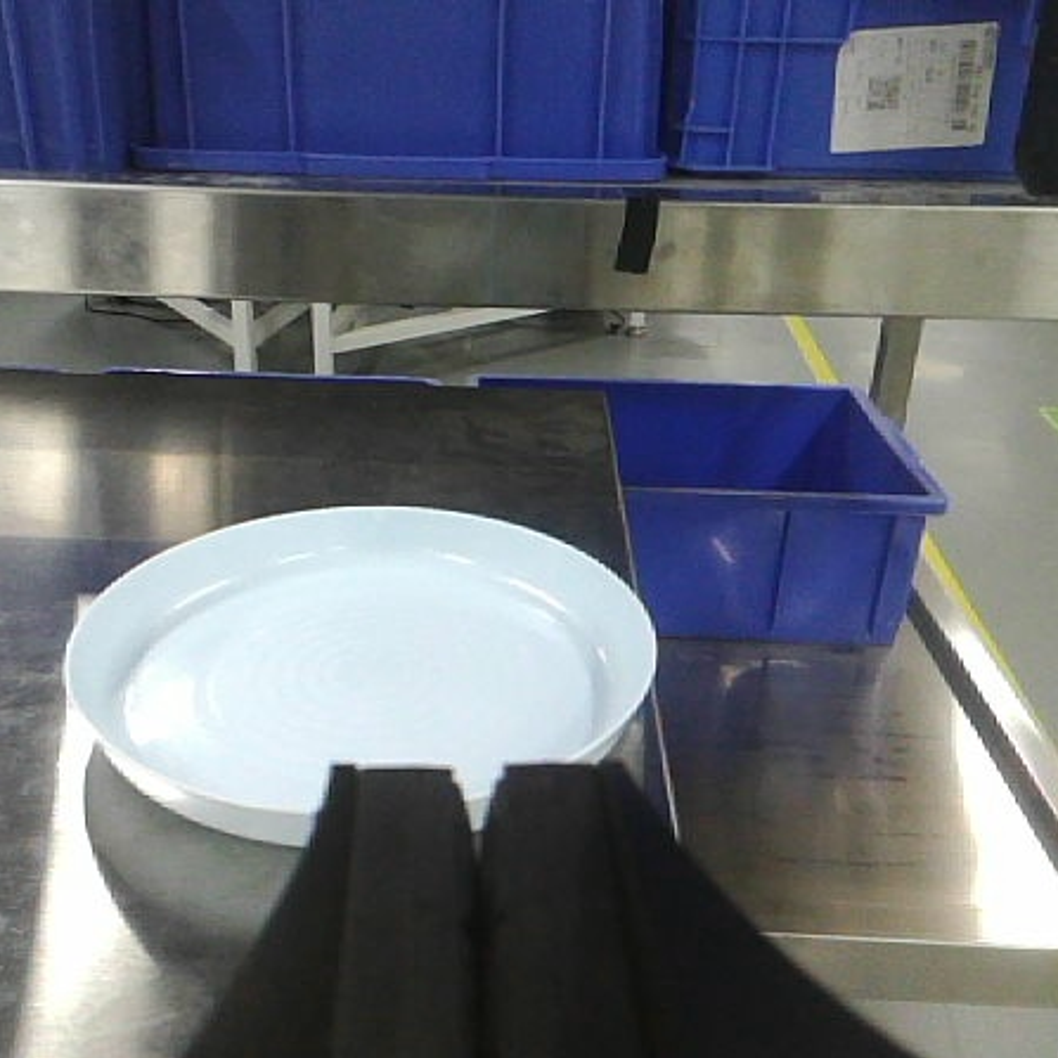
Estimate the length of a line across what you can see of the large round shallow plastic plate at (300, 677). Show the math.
Actual size ≈ 17.5 cm
Edge pixels: (74, 704), (655, 636)
Size in pixels = √((655 - 74)² + (704 - 636)²) = 585 px
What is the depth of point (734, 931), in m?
0.089
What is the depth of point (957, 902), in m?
0.854
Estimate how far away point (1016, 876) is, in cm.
88.0
